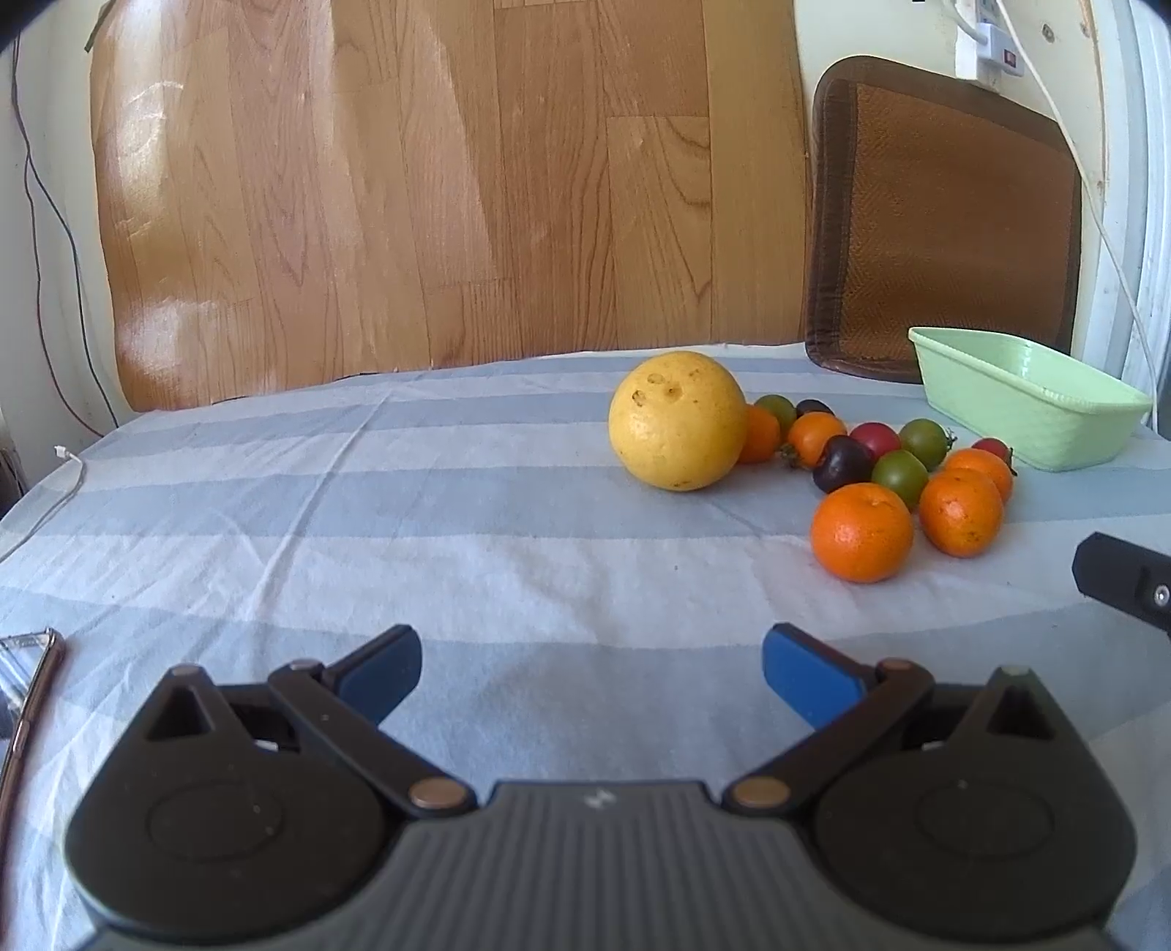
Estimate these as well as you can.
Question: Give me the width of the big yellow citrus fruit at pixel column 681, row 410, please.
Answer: 62 mm

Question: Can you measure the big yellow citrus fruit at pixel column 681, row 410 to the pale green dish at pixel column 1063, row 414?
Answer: 236 mm

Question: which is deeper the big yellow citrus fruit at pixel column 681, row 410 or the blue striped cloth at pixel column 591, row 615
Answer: the big yellow citrus fruit

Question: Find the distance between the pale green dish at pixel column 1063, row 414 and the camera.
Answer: 230 mm

